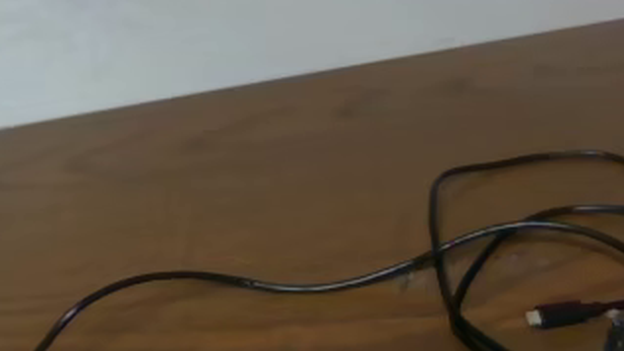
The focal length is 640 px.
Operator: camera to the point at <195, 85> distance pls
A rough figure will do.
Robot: 614 mm
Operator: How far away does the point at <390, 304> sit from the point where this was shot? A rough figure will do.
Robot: 343 mm
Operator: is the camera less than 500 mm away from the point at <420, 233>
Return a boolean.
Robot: true
